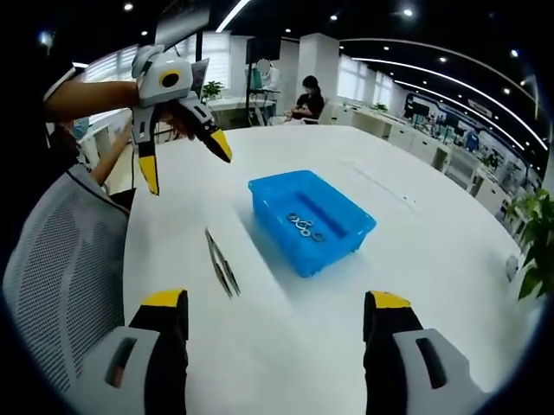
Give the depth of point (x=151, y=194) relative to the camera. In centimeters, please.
33.1 cm
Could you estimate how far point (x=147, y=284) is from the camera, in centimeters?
17.7 cm
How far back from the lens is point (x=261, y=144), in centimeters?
59.0 cm
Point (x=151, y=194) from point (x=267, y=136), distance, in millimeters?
489 mm
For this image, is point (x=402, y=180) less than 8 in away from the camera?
No
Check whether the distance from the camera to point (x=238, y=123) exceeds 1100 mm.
Yes
